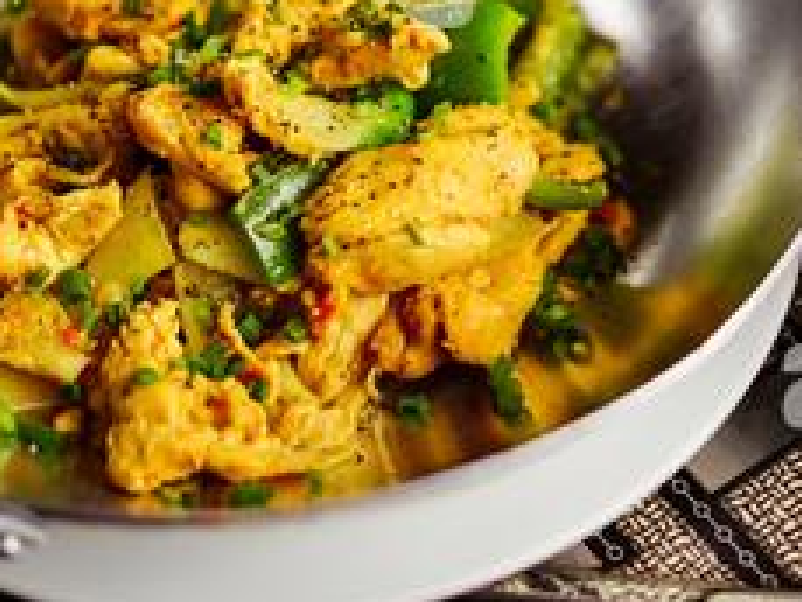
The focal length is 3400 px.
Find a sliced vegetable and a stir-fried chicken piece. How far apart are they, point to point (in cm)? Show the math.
Sliced vegetable: pixel (344, 120), depth: about 63.4 cm
Stir-fried chicken piece: pixel (204, 414), depth: about 59.5 cm
Offset across the image: about 5.6 cm
Depth offset = 63.4 - 59.5 = 3.9 cm
Distance = sqrt(offset across the image^2 + depth offset^2) = sqrt(5.6^2 + 3.9^2) = 6.8 cm
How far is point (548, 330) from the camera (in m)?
0.629
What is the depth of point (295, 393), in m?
0.607
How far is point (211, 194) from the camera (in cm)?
62.9
